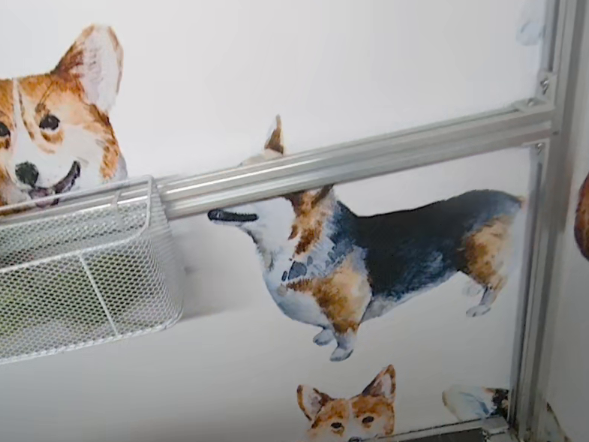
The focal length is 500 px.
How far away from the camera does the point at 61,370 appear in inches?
25.89

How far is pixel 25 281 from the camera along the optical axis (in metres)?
0.451

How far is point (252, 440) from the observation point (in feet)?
2.417

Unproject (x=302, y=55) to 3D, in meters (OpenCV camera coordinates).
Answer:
(0.004, -0.148, 0.510)

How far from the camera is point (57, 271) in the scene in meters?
0.449

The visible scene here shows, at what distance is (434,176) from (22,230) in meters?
0.450

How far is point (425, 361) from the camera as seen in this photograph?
694mm

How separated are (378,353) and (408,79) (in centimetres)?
33.7

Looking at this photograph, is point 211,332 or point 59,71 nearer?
point 59,71

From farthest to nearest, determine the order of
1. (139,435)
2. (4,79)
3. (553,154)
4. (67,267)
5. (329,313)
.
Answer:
(139,435)
(329,313)
(553,154)
(4,79)
(67,267)

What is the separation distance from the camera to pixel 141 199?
0.524 metres

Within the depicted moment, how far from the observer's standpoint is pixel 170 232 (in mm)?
533

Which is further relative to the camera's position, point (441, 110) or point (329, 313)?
point (329, 313)

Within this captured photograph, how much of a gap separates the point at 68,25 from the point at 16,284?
0.232 m

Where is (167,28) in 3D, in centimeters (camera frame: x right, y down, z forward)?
(-12.3, -16.8, 48.8)

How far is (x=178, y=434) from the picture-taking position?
0.721m

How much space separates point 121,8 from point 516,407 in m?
0.685

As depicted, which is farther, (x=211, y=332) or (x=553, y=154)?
(x=211, y=332)

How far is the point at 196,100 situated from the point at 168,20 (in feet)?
0.240

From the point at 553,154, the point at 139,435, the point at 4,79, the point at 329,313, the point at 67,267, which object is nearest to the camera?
the point at 67,267

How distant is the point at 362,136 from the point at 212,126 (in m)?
0.158

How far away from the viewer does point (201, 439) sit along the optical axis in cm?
72.8

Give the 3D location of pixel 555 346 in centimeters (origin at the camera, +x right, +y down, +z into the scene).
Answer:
(32.4, 14.9, 65.0)
